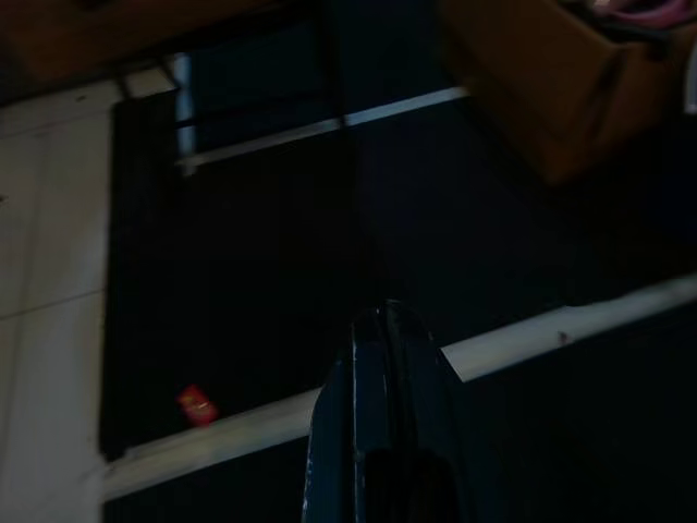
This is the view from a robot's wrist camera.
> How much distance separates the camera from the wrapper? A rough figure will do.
29 in.
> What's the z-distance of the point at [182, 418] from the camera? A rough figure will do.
29 in.
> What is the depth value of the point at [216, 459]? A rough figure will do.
28 in.
